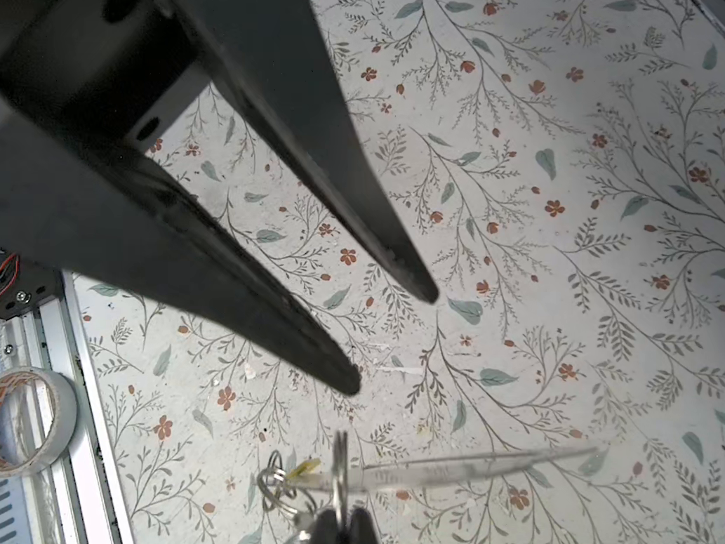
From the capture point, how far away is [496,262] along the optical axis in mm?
445

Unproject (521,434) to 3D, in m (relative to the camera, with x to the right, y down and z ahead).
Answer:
(0.133, 0.127, 0.401)

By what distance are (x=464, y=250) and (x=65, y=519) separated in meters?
0.429

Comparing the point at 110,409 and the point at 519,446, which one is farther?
the point at 110,409

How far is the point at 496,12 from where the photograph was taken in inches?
20.55

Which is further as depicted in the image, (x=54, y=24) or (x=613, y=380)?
(x=613, y=380)

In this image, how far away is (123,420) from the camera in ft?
1.433

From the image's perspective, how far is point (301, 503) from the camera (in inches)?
15.80

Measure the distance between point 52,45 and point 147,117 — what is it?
0.137 feet

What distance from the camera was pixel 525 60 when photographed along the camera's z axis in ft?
1.645

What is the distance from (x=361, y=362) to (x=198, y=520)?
0.190m

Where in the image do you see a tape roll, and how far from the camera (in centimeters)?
(66,416), 42.9 centimeters

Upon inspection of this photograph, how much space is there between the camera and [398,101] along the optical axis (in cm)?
50.3

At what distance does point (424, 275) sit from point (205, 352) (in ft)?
1.293

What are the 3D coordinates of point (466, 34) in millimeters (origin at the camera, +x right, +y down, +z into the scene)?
(113, -242, 518)

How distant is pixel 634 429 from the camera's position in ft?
1.293

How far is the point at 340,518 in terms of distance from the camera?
0.093 meters
